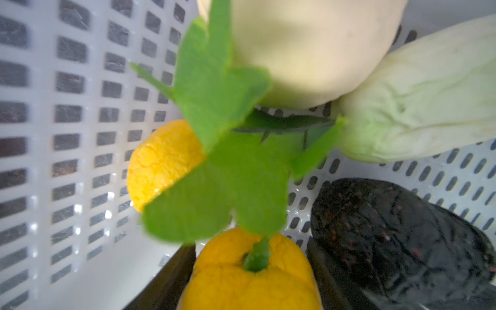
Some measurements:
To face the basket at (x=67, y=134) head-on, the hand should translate 7 cm to the left and 6 cm up.
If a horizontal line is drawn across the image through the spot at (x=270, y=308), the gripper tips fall above it.
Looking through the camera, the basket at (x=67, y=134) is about 7 cm away.
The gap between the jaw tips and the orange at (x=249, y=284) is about 3 cm.
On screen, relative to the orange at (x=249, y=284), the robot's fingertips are higher.
